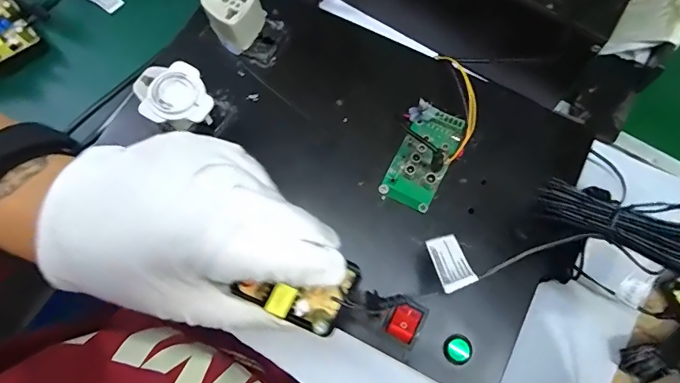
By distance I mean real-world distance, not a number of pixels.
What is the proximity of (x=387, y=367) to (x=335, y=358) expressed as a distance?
1.71 inches

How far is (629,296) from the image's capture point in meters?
0.320

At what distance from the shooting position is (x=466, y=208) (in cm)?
32.3

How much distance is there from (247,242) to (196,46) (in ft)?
0.817

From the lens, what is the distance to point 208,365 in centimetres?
30.2

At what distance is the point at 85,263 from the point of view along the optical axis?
0.193 meters

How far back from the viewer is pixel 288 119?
0.355m

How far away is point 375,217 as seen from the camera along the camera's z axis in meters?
0.324

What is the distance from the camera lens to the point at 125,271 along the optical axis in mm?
190

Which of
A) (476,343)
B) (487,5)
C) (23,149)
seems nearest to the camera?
(23,149)

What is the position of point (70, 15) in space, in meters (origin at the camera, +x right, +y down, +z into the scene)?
(-0.267, -0.176, 0.467)

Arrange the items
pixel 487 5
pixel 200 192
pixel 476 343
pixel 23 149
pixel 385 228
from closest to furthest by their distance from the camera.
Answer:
pixel 200 192 → pixel 23 149 → pixel 476 343 → pixel 385 228 → pixel 487 5

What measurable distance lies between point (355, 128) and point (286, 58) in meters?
0.086

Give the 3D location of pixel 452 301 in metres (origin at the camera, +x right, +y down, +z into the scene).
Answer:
(0.080, 0.077, 0.299)

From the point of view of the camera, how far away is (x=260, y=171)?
236 mm

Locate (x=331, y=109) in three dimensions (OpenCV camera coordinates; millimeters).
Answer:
(-6, -67, 357)

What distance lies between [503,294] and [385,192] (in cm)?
11.2

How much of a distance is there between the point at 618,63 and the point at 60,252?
1.516 feet

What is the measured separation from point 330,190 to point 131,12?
0.315 meters

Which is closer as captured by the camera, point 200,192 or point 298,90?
point 200,192

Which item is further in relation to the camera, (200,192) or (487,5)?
(487,5)

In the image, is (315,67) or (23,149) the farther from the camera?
(315,67)

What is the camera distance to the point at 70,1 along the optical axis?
46.3 centimetres
